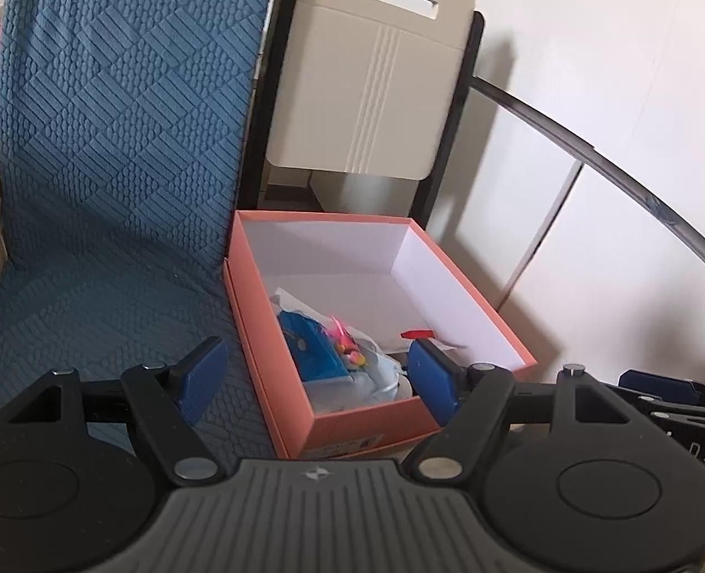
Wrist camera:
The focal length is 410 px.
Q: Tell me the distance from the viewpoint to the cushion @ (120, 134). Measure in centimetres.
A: 44.6 centimetres
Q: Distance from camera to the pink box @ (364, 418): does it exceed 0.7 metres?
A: Nope
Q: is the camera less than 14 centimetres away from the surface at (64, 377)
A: Yep
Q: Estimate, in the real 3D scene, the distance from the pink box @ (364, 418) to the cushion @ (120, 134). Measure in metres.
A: 0.447 metres
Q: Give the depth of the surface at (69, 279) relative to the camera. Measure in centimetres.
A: 48.9 centimetres
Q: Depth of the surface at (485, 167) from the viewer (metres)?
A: 0.749 metres
